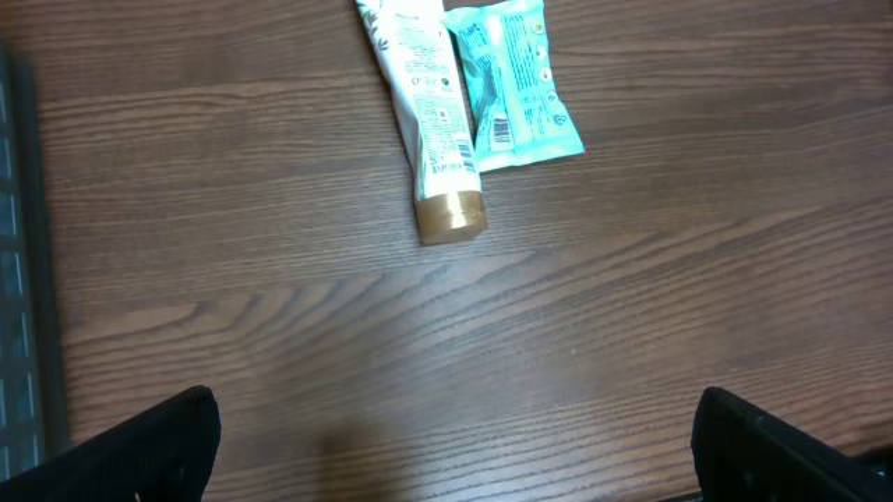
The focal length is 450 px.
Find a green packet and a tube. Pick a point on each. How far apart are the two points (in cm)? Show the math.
Green packet: at (528, 134), depth ~ 33.9 cm
Tube: at (401, 21), depth ~ 33.2 cm
Gap across the image ~ 12.5 cm
Depth gap = 33.9 - 33.2 = 0.7 cm
Straight-line distance = sqrt(gap across the image**2 + depth gap**2) = sqrt(12.5**2 + 0.7**2) = 12.5 cm
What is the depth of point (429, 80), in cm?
31.9
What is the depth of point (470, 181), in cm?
30.9
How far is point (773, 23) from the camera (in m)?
0.399
